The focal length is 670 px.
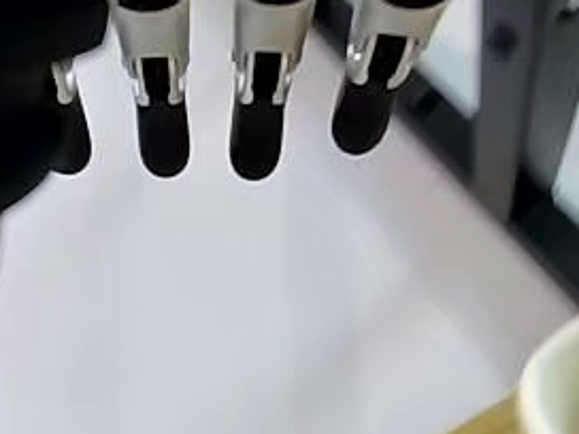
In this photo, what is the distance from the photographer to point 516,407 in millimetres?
294

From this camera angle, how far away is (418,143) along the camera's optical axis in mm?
405

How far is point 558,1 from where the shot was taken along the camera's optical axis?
8.55 inches

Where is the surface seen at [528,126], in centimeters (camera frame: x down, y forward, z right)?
(-3.0, 26.6, 8.0)

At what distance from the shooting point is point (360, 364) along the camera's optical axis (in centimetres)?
36.4

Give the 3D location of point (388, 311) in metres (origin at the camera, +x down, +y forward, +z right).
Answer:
(0.050, 0.373, 0.051)

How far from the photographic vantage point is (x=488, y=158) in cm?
30.4

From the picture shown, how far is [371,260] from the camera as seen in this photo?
0.387m

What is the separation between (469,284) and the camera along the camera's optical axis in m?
0.369

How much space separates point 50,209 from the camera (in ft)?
1.491

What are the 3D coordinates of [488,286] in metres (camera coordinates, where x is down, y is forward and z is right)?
(0.036, 0.367, 0.096)

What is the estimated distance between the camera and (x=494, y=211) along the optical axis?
0.364 metres
